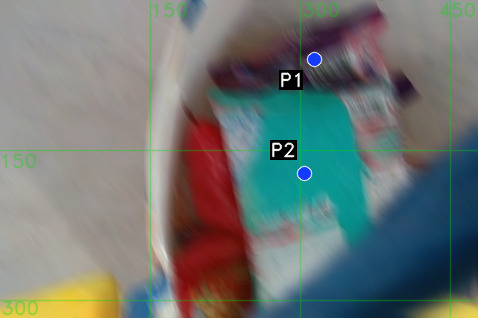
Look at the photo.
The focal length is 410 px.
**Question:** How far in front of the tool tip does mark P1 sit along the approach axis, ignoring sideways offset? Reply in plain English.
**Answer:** Looks like 8.2 inches.

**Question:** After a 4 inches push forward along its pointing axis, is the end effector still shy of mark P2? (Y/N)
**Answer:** Y.

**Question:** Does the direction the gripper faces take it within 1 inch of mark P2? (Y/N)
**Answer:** N.

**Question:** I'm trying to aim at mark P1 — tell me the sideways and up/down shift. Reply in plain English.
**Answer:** 2.3 inches to the right and 0.1 inches up in the gripper's own frame.

